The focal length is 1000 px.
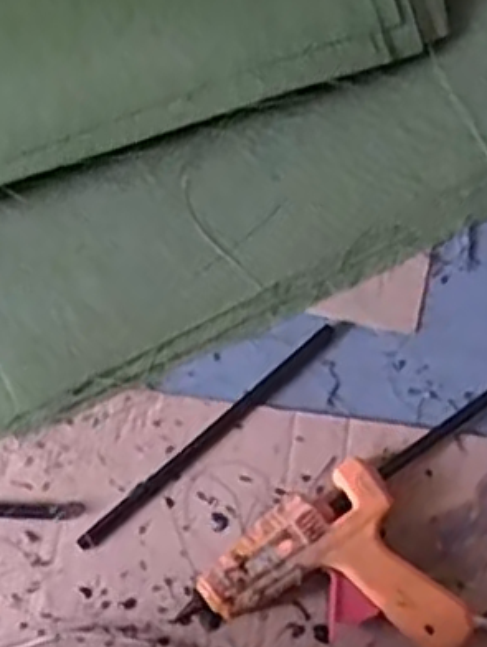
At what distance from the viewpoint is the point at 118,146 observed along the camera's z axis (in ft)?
2.765

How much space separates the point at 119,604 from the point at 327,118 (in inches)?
17.29

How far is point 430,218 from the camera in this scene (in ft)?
2.790

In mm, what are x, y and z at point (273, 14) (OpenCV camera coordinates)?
(25, -257, 855)

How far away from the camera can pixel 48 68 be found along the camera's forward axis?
82.7 centimetres

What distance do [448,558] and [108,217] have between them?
0.392 m

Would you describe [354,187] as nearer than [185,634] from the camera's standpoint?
No

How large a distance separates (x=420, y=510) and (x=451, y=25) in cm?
42.0

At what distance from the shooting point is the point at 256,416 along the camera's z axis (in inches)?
31.40

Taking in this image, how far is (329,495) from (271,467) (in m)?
0.052

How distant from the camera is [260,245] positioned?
0.836 meters

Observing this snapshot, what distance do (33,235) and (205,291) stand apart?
14.9 centimetres

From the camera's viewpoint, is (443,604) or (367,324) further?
(367,324)

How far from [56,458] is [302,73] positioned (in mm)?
374

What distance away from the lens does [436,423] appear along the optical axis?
80.8 centimetres

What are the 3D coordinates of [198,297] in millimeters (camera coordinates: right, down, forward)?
(-37, -20, 827)

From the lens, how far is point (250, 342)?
0.815 meters

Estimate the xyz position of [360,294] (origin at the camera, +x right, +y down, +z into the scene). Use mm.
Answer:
(97, -23, 834)

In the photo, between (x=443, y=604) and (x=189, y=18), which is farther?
(x=189, y=18)

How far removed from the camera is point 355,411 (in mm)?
802

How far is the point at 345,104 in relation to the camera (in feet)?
2.841
